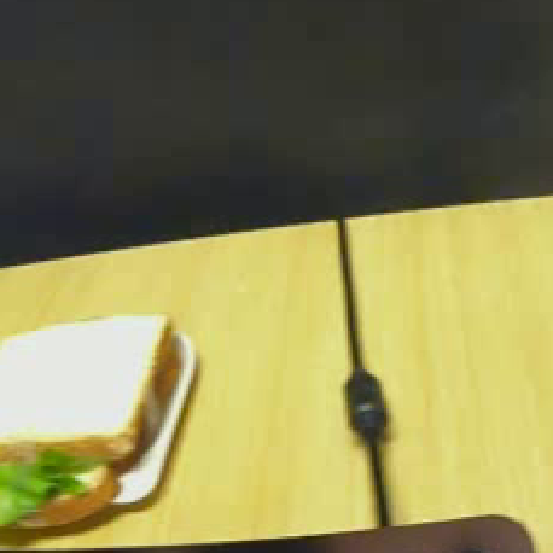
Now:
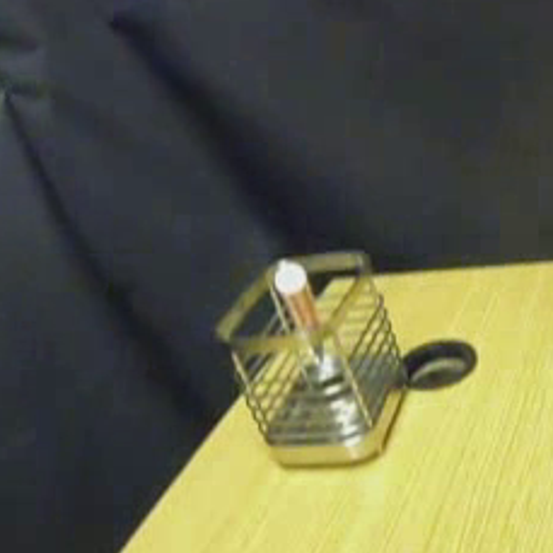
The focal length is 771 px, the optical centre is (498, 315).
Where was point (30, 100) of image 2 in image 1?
out of view
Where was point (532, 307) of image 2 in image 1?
out of view
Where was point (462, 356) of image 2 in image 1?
out of view
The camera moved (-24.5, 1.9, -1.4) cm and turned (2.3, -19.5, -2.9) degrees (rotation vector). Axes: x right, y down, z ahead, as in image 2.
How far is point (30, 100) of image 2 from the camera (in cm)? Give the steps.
Same point in image 1: out of view, so can't triangulate
Depth by eye ≈ 57.3 cm
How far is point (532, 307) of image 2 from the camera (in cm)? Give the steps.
Same point in image 1: out of view, so can't triangulate
Depth by eye ≈ 59.9 cm
